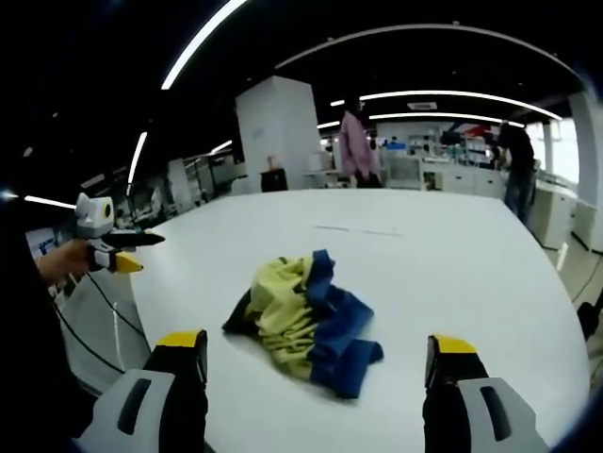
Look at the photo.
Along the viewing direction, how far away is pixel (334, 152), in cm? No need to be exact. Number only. 248
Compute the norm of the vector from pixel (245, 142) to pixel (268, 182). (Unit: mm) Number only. 1069
